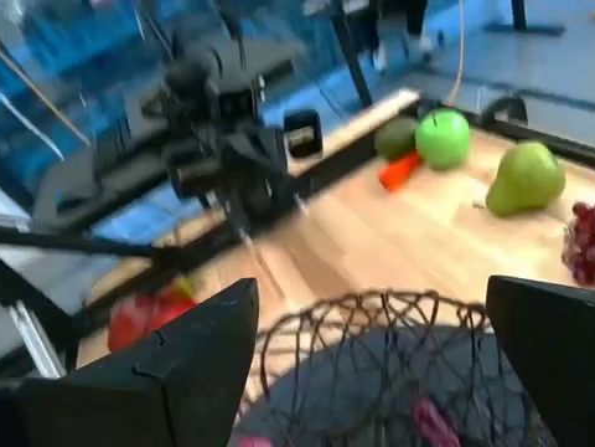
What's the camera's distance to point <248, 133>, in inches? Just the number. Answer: 17.9
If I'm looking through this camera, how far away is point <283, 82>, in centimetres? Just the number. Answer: 98.5
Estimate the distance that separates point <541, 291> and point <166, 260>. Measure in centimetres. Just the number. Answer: 64.0
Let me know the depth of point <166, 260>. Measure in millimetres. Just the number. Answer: 662
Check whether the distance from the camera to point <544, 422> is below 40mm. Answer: nope
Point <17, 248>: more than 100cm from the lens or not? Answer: nope
